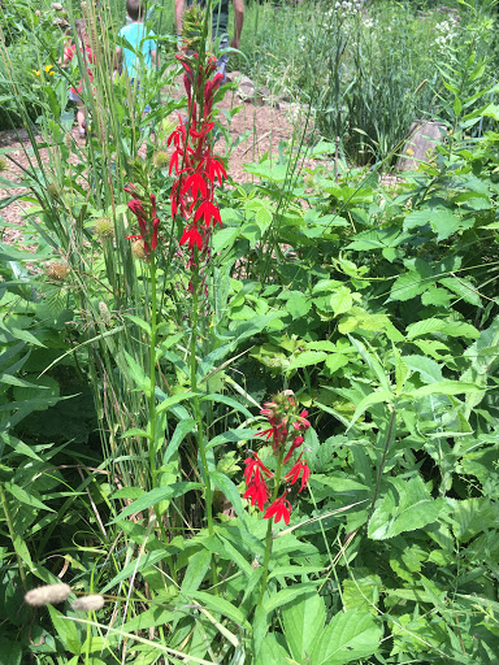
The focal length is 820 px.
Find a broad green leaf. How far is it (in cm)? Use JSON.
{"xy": [156, 498], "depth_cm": 98.2}
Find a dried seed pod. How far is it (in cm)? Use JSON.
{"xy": [47, 595], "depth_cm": 74.8}
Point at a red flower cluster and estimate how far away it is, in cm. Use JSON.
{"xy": [196, 155], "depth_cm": 93.5}
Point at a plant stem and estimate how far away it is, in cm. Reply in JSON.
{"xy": [198, 409], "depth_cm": 100.3}
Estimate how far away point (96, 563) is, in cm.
121.6
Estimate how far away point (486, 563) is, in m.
1.114
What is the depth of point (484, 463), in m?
1.202
